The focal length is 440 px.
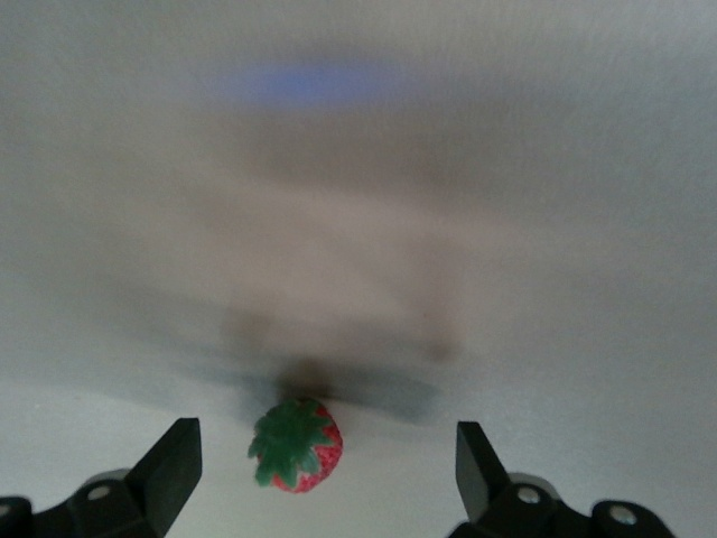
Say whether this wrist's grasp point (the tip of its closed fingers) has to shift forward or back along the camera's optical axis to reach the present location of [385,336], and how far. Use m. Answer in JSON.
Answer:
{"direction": "back", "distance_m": 0.020}

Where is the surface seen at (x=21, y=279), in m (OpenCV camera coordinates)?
(-0.110, 0.003, 0.139)

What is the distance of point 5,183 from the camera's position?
0.121 meters

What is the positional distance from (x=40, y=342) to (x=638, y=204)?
0.197m

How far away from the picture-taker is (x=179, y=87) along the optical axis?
10.5 cm

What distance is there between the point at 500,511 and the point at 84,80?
0.467 ft

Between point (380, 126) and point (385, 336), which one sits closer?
point (380, 126)

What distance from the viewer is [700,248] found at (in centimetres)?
12.1

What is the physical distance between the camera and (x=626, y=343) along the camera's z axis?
14.0 centimetres

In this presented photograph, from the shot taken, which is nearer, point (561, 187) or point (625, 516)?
point (625, 516)

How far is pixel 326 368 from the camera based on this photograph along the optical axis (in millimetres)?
153

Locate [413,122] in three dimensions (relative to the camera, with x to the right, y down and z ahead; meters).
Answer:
(0.013, -0.037, 0.107)

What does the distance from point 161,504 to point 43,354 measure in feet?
0.258

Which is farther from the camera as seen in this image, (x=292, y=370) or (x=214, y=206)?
(x=292, y=370)

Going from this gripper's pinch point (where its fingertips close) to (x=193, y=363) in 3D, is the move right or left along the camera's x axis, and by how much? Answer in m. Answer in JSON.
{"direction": "left", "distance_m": 0.049}

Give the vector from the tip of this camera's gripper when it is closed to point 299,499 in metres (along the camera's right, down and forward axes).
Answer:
(-0.018, 0.045, 0.034)

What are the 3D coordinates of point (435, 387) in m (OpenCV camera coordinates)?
(0.026, 0.042, 0.155)

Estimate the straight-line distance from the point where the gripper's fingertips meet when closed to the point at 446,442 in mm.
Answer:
46

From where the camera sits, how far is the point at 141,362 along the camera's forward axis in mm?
156

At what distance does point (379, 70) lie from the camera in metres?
0.101

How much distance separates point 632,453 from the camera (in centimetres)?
17.0

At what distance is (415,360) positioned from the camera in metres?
0.149

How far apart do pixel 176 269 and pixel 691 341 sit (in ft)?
0.543

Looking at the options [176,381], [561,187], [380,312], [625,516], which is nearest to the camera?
[625,516]

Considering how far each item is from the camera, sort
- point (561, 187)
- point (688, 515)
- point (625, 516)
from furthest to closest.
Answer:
point (688, 515) > point (561, 187) > point (625, 516)

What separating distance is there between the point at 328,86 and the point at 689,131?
0.290 feet

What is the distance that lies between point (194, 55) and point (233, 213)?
0.041 meters
